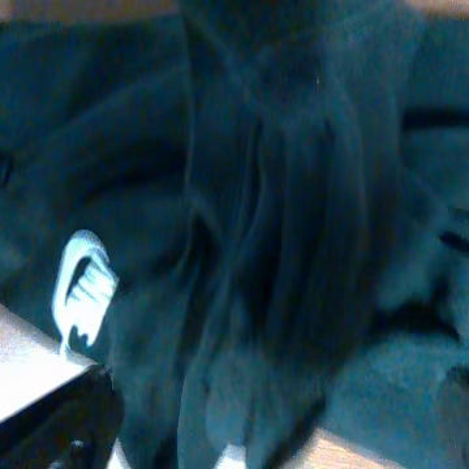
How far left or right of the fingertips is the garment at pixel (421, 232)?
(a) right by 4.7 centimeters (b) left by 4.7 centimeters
(a) right by 4.7 centimeters

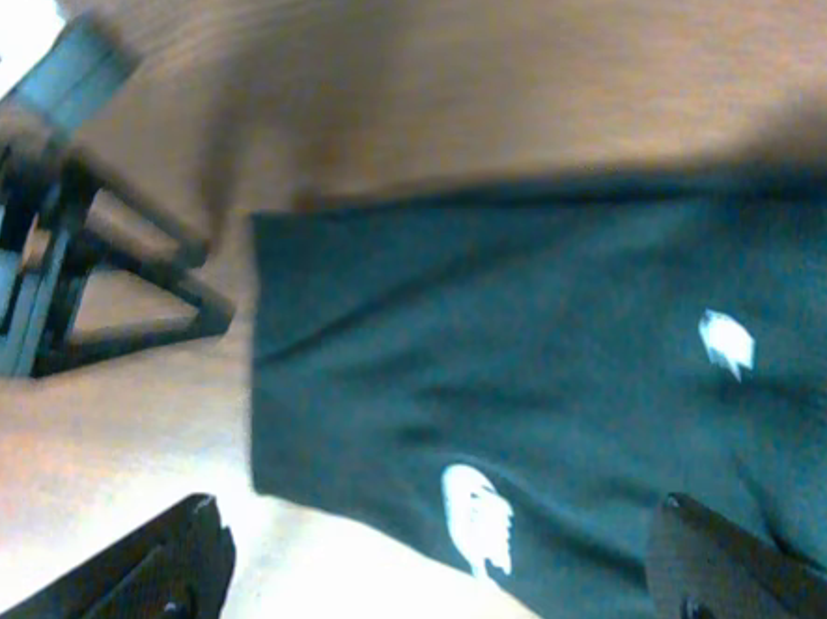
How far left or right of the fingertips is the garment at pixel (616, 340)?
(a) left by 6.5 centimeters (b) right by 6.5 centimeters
(b) right by 6.5 centimeters

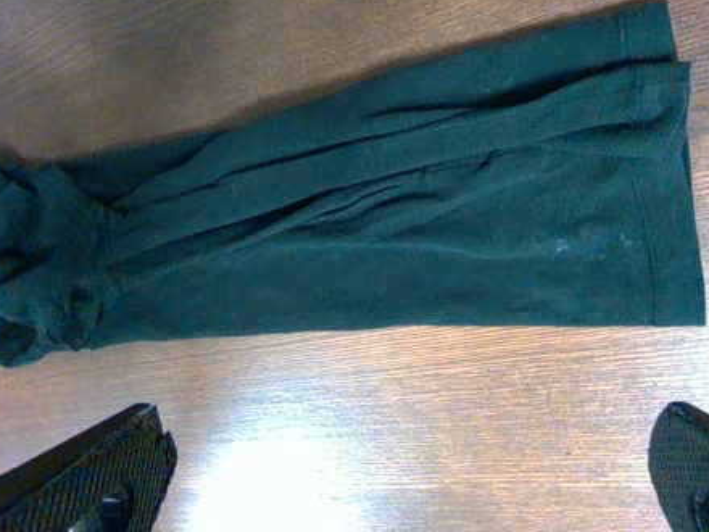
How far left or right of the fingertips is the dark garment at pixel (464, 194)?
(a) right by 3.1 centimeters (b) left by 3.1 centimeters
(a) right by 3.1 centimeters

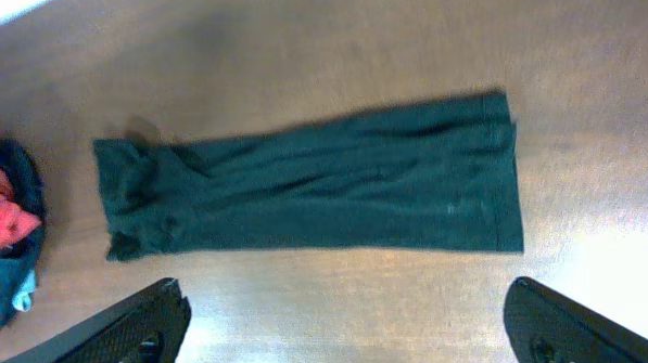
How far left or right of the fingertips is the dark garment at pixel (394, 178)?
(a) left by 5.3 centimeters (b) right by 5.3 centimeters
(b) right by 5.3 centimeters

